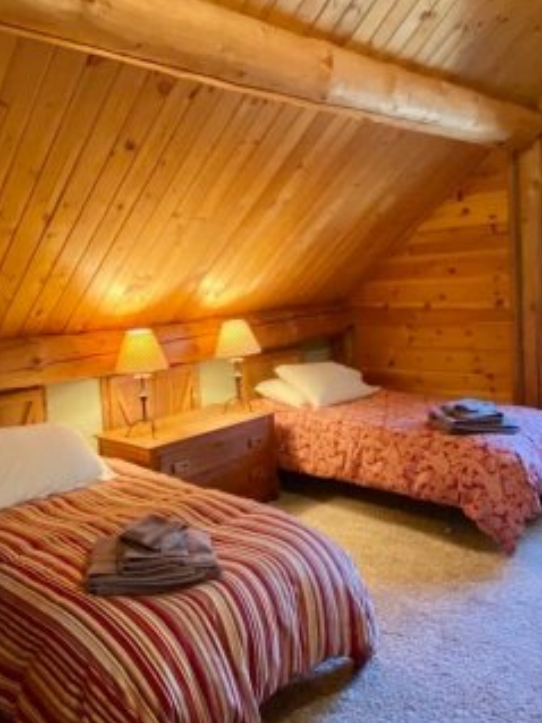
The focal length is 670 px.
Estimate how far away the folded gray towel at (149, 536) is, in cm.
202.5
